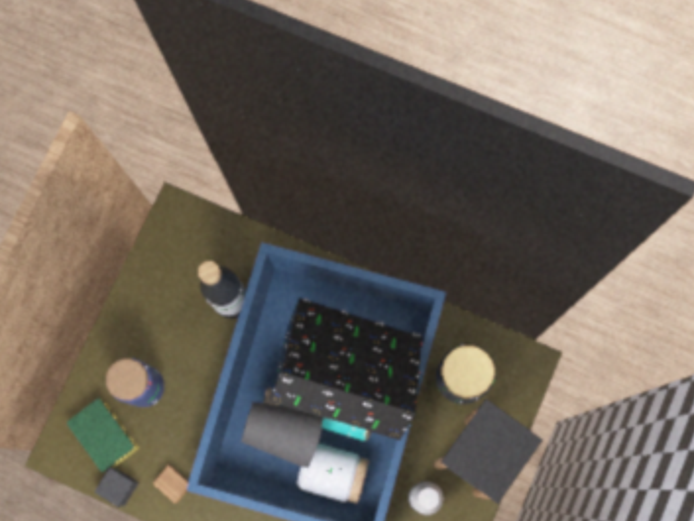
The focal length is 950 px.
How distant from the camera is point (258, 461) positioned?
5.049ft

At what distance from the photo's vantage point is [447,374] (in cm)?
146.7

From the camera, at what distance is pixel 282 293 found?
5.259ft

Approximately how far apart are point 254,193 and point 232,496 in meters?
0.803

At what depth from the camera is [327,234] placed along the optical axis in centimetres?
211.3

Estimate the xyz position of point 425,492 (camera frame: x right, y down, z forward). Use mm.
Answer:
(117, 344, 1385)

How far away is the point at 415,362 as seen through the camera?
1.405 m

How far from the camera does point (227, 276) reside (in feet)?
4.727

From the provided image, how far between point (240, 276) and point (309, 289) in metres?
0.120

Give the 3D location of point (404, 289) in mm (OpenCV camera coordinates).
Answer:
(89, 47, 1483)

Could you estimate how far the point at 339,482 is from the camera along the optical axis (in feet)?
4.773

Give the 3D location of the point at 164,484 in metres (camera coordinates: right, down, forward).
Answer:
(-0.296, 0.362, 1.515)

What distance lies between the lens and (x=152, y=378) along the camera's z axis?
1486 mm

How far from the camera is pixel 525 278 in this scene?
1.747 m

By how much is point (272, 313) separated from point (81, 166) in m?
0.399
